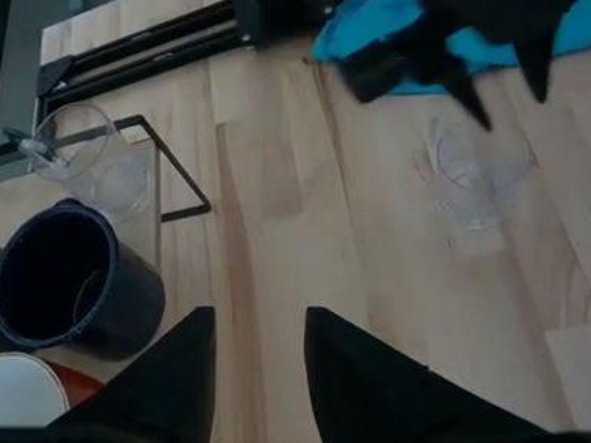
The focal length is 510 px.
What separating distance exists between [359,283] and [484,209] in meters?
0.141

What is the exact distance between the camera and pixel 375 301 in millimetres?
507

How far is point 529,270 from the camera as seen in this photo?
0.493m

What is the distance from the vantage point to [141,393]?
2.51 inches

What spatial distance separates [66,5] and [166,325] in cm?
236.6

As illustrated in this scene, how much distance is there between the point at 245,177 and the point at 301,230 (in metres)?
0.103

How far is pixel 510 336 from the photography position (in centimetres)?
47.1

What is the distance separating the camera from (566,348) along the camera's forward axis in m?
0.458

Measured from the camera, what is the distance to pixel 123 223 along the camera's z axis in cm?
43.2

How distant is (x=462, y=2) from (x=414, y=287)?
0.872 feet

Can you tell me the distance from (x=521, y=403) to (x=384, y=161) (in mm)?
270

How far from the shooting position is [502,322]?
47.7cm

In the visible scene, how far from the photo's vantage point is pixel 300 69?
0.659 meters

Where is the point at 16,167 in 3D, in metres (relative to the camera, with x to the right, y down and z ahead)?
(-0.291, -0.057, 0.494)

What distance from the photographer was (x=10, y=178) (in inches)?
19.07

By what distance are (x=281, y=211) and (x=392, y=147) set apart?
0.459ft

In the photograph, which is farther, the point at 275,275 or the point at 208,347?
the point at 275,275

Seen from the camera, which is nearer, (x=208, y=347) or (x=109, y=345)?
(x=208, y=347)

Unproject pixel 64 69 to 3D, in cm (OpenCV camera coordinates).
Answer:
(-35.1, -23.2, 73.7)

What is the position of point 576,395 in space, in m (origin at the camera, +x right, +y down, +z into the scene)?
(0.229, 0.144, 0.442)

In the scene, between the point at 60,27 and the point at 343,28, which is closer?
the point at 343,28

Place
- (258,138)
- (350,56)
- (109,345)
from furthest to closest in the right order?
1. (258,138)
2. (350,56)
3. (109,345)

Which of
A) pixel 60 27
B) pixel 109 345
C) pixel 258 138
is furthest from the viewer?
pixel 60 27
